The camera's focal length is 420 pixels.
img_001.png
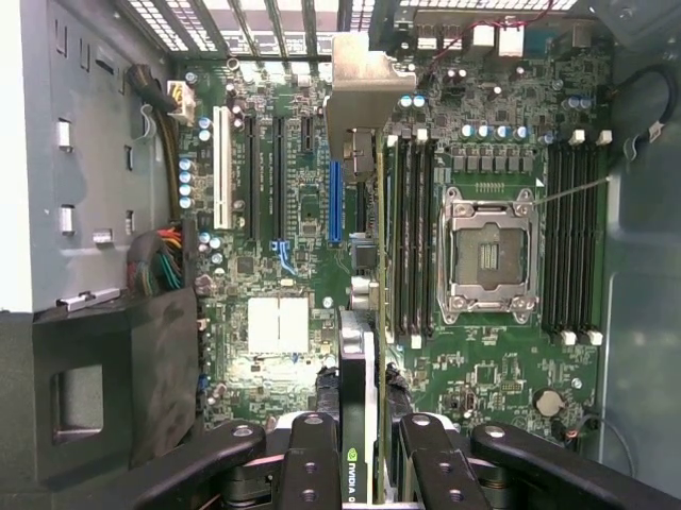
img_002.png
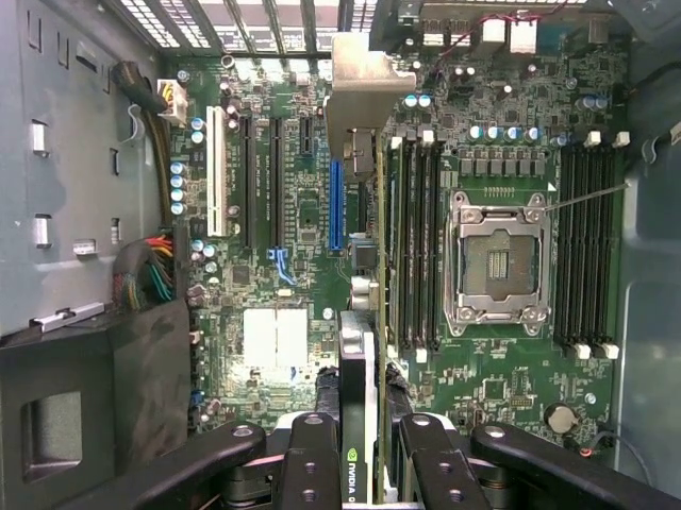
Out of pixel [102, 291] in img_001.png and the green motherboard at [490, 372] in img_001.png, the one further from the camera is the green motherboard at [490, 372] in img_001.png.
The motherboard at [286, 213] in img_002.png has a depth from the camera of 294 millimeters.
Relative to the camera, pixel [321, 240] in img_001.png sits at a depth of 314 millimeters.
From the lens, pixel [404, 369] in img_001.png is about 322 millimeters away.
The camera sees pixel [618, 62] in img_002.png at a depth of 294 millimeters.
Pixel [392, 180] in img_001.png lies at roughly 300 millimeters from the camera.
